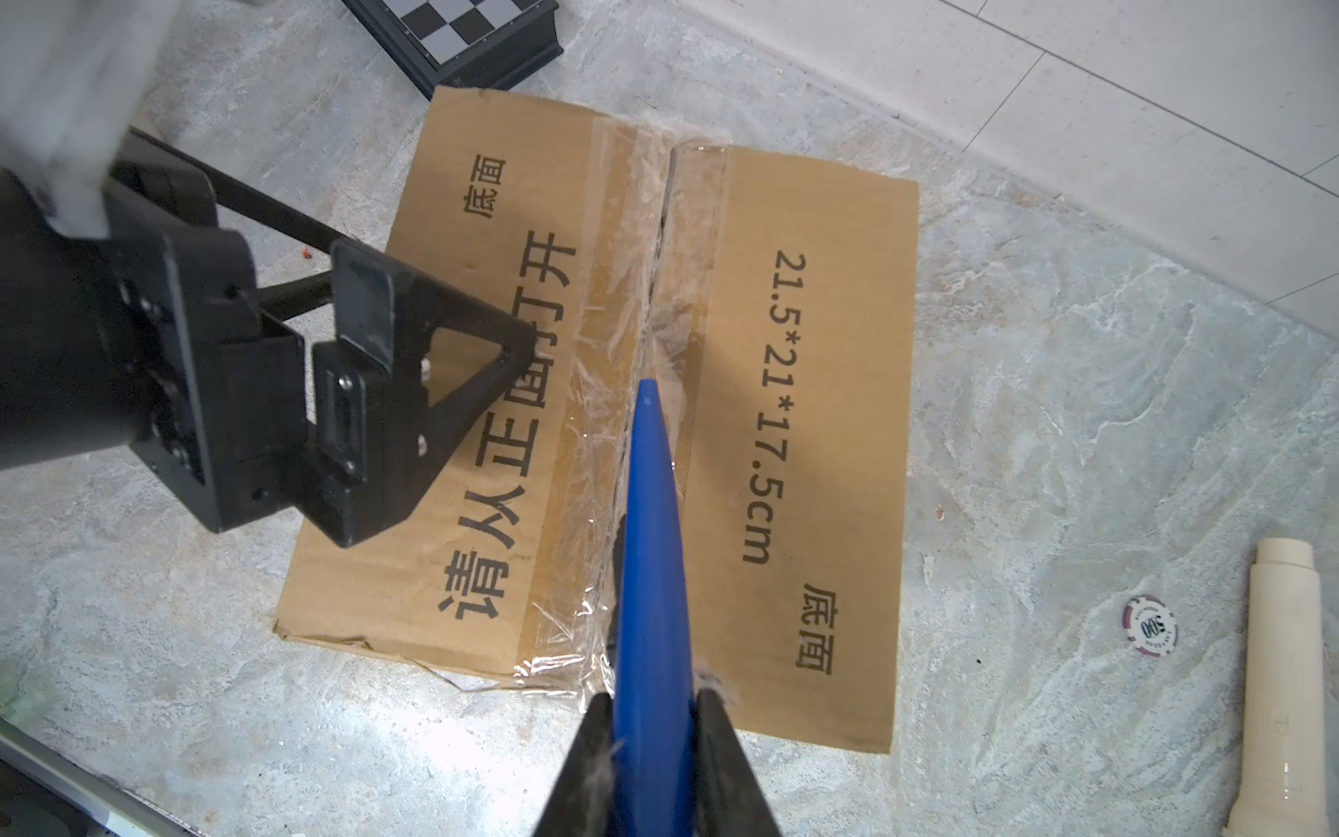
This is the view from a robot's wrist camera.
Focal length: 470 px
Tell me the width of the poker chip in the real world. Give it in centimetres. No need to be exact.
Somewhere near 4cm.

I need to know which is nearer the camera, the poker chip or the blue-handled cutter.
It's the blue-handled cutter.

